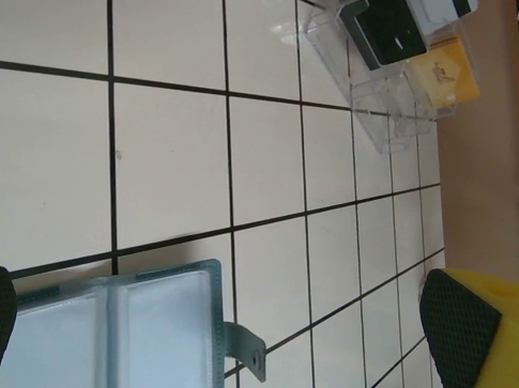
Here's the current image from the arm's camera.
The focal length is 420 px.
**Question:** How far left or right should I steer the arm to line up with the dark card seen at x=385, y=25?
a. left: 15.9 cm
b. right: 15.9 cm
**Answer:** b. right: 15.9 cm

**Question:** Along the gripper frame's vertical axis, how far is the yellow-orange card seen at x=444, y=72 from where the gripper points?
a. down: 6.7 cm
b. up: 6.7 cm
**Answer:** a. down: 6.7 cm

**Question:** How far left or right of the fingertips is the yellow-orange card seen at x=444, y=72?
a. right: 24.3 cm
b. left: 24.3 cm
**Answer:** a. right: 24.3 cm

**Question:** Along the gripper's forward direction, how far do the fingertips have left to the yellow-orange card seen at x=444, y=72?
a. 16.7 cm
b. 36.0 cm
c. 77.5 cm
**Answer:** b. 36.0 cm

